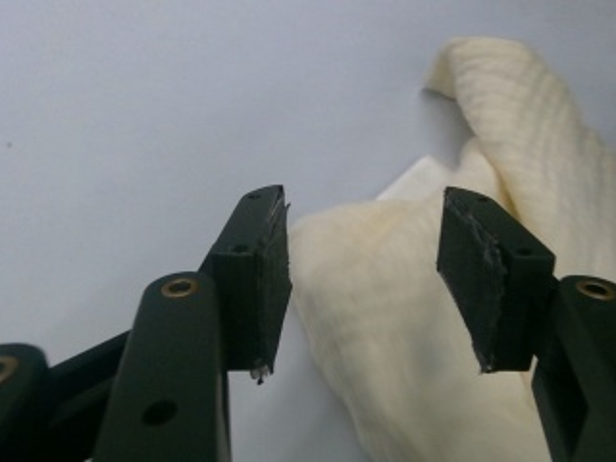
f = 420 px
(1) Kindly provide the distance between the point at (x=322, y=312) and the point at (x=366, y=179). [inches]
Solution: 3.0 inches.
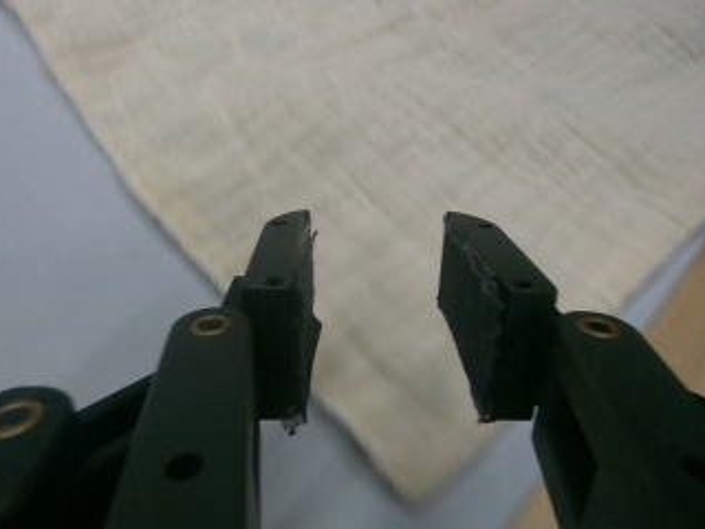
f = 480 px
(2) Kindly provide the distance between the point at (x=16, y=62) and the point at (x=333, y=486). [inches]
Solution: 7.6 inches.
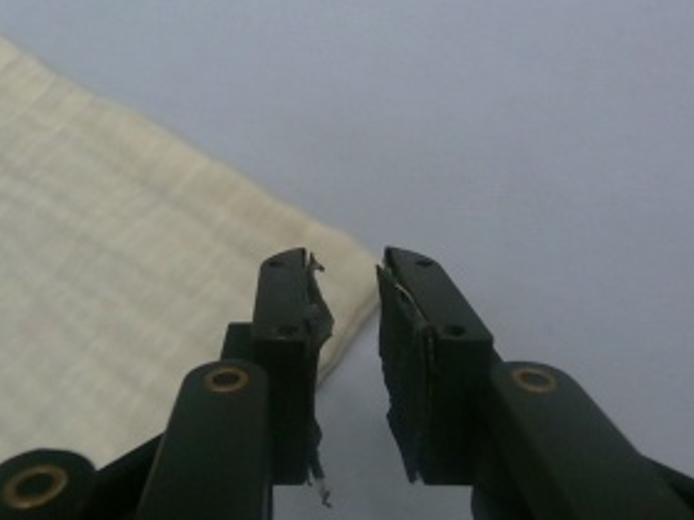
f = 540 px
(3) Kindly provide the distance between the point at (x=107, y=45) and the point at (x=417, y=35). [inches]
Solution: 4.6 inches.
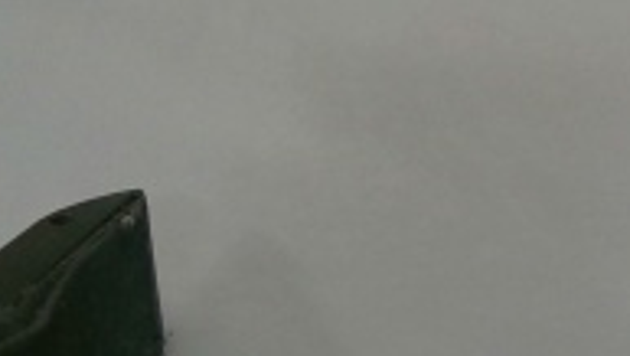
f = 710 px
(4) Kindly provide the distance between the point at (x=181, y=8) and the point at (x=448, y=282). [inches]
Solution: 3.1 inches.
